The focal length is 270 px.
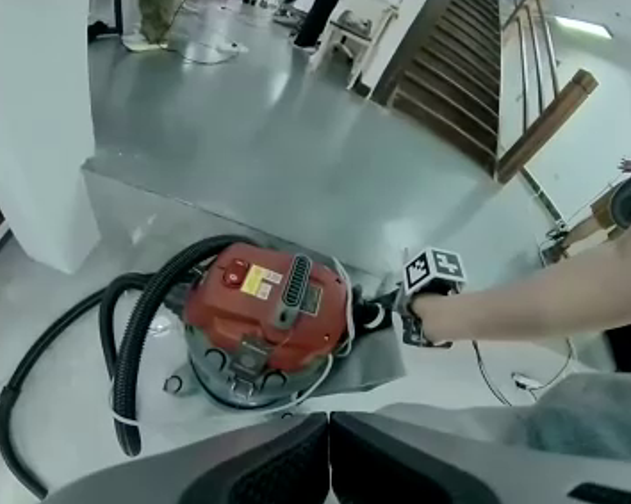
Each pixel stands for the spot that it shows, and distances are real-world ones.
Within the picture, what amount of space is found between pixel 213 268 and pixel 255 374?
20.0 centimetres

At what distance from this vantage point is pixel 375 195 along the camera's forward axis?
107.0 centimetres

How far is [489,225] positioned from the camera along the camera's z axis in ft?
4.722

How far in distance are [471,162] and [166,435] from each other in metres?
2.692

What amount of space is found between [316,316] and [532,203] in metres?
3.112

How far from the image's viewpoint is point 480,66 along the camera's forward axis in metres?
2.348

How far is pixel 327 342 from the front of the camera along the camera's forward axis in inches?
17.27

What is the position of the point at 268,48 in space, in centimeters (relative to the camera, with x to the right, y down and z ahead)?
(-37.5, -164.2, 193.4)

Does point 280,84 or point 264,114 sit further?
point 280,84

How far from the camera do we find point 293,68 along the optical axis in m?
1.783

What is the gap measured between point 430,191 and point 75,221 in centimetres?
147.8

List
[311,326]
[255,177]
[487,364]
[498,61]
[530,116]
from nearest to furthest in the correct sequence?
[311,326], [255,177], [487,364], [530,116], [498,61]

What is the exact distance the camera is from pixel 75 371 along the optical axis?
0.542 meters

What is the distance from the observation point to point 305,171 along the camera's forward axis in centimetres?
98.0

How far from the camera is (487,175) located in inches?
85.09

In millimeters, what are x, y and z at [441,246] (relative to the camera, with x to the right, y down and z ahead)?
(510, -30, 1044)

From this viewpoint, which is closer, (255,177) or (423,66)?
(255,177)

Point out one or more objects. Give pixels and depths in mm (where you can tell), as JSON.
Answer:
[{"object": "white pillar", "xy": [13, 13]}, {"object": "vacuum", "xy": [262, 301], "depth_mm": 434}]
